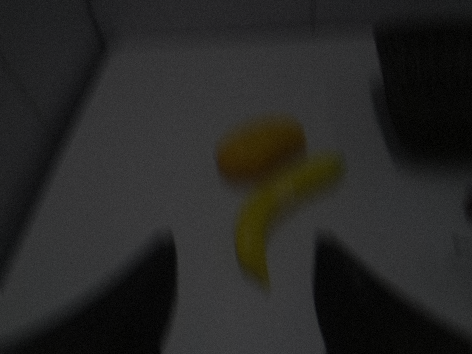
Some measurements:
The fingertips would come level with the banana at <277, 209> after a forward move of 25.3 centimeters.
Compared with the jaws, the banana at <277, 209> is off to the right.
